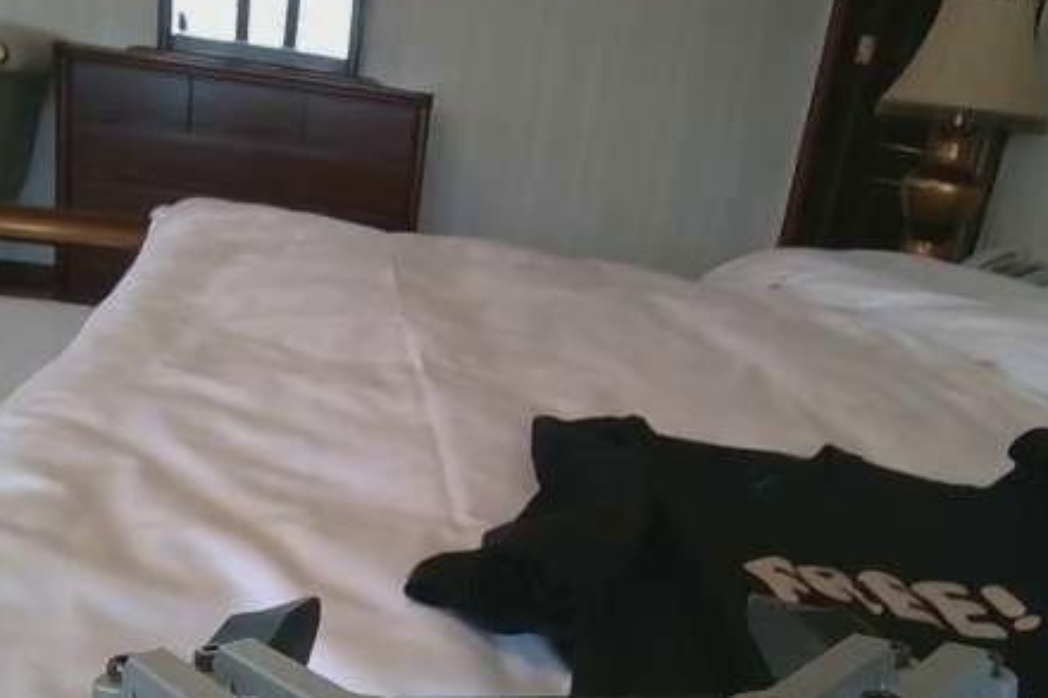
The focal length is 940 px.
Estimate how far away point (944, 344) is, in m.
1.289
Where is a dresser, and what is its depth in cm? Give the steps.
Location: (160, 127)
Edge pixels: (58, 126), (424, 151)
Span in the image = √((424 - 58)² + (151 - 126)²) = 367 px
Physical span ≈ 112.8 cm
Depth = focal length × physical span / span in the image = 940 × 112.8 / 367 = 288.9 cm
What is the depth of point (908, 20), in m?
3.504
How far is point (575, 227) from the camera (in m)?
3.743
